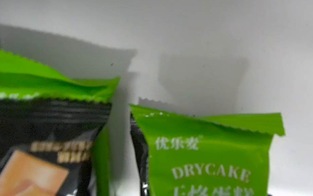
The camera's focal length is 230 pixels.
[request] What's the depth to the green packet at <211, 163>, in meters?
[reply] 0.066 m.
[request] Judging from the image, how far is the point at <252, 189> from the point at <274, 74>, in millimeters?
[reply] 49 mm.
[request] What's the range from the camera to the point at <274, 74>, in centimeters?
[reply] 9.0 cm.
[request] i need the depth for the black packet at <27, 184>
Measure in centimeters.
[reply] 9.0 cm.
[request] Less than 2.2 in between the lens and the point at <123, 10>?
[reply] No.
